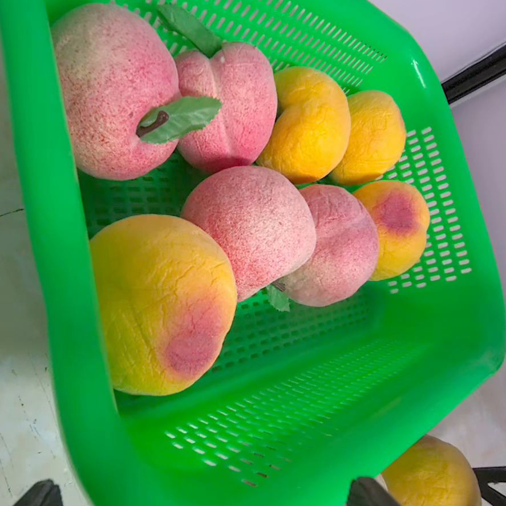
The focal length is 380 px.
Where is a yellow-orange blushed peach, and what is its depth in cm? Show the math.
Location: (168, 298)
Edges: (154, 215), (182, 389)
Apparent span = sqrt((182 - 154)^2 + (389 - 215)^2) = 176 px
Actual span: about 6.8 cm
Distance from the camera = focal length * actual span / apparent span = 380 * 6.8 / 176 = 14.7 cm
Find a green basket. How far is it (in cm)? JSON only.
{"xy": [213, 472], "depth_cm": 15.6}
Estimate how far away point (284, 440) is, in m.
0.184
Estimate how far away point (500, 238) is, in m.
0.652
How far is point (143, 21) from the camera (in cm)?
17.2
